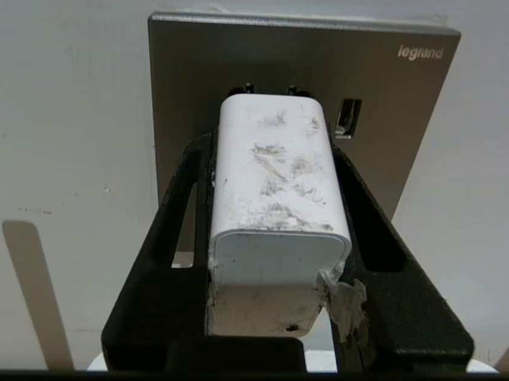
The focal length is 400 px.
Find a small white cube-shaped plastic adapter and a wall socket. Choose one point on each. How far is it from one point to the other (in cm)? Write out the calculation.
Small white cube-shaped plastic adapter: at (279, 243), depth ~ 8.5 cm
Wall socket: at (369, 66), depth ~ 11.8 cm
Gap in the image plane ~ 5.6 cm
Depth gap = 11.8 - 8.5 = 3.3 cm
Distance = sqrt(gap in the image plane**2 + depth gap**2) = sqrt(5.6**2 + 3.3**2) = 6.5 cm
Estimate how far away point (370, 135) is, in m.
0.13
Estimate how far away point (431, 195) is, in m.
0.16
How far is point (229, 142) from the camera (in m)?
0.10
